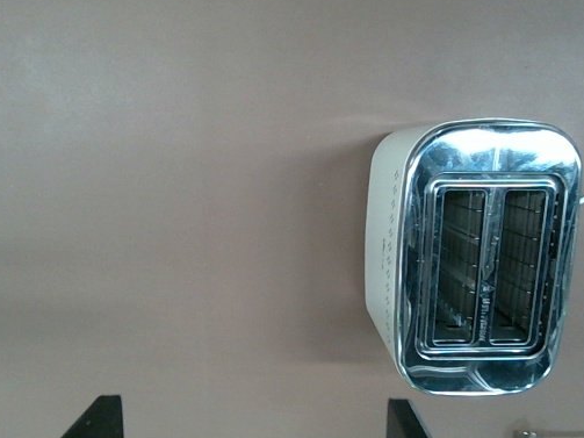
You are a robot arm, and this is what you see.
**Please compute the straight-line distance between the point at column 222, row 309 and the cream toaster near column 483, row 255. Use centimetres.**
33 cm

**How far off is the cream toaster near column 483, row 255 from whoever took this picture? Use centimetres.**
39 cm

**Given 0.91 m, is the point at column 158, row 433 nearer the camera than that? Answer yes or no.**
yes

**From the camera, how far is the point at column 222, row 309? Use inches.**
23 in

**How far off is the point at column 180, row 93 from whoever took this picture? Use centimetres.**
53 cm

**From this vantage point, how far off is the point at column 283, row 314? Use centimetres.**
58 cm

